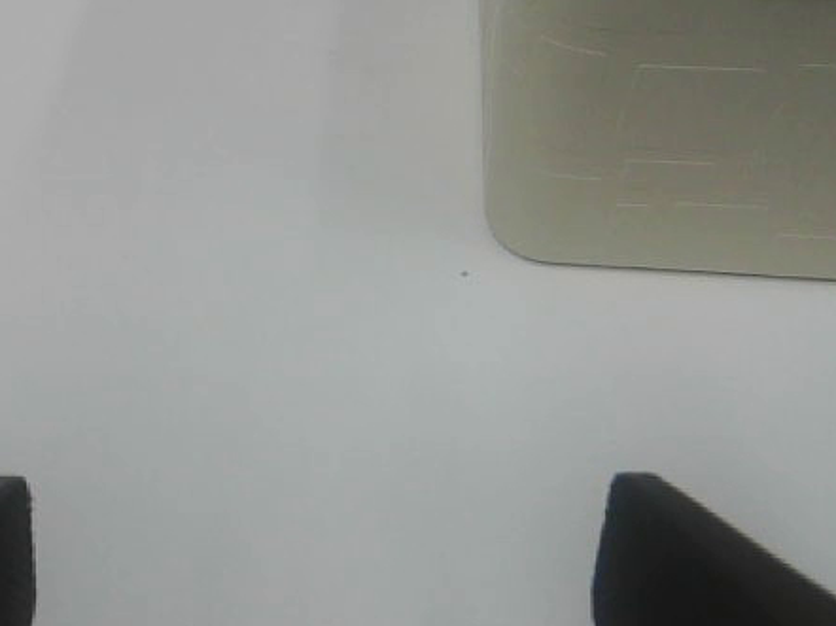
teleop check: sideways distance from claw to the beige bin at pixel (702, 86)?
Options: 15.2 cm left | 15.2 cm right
15.2 cm right
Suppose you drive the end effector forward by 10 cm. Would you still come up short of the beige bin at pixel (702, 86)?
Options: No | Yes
Yes
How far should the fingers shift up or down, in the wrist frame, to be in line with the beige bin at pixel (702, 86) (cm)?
1.9 cm up
